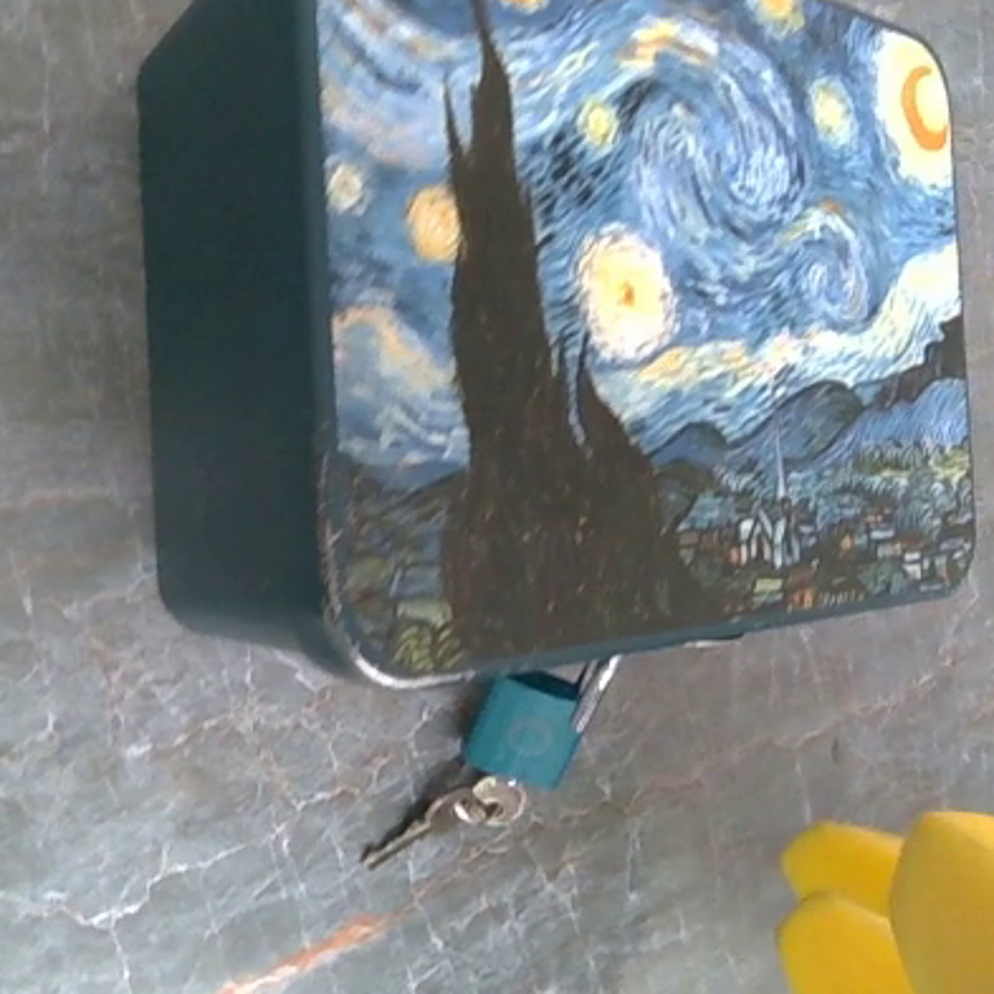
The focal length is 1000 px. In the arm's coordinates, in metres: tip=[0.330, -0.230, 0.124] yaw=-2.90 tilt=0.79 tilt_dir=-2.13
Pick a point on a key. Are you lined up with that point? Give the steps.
Key: at (489, 803)
Where the gripper would land if lowered vertically: (49, 715)
Offset right in the image ≈ 0.106 m
Offset up in the image ≈ -0.031 m
Image right, in the arm's axes = (cos(yaw), sin(yaw)) = (cos(-2.90), sin(-2.90)) = (-0.971, -0.239)
Image up, in the arm's axes = (-sin(yaw), cos(yaw)) = (0.239, -0.971)
Move = offset right × image right + offset up × image up = 0.106 × (-0.971, -0.239) + (-0.031) × (0.239, -0.971) = (-0.110, 0.005) m
Goal = tip + move = (0.330, -0.230) + (-0.110, 0.005) = (0.220, -0.225) m
Length of the move = √((-0.110)² + 0.005²) = 0.110 m
Lined up (within 0.02 m)? 0.110 ≥ 0.02, so no
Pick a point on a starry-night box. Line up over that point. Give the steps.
Starry-night box: at (552, 249)
Where the gripper would land if lowered vertically: (49, 715)
Offset right in the image ≈ 0.057 m
Offset up in the image ≈ 0.078 m
Image right, in the arm's axes = (cos(yaw), sin(yaw)) = (cos(-2.90), sin(-2.90)) = (-0.971, -0.239)
Image up, in the arm's axes = (-sin(yaw), cos(yaw)) = (0.239, -0.971)
Move = offset right × image right + offset up × image up = 0.057 × (-0.971, -0.239) + 0.078 × (0.239, -0.971) = (-0.037, -0.089) m
Goal = tip + move = (0.330, -0.230) + (-0.037, -0.089) = (0.293, -0.319) m
Length of the move = √((-0.037)² + (-0.089)²) = 0.096 m
Lined up to begin with (within 0.02 m)? 0.096 ≥ 0.02, so no
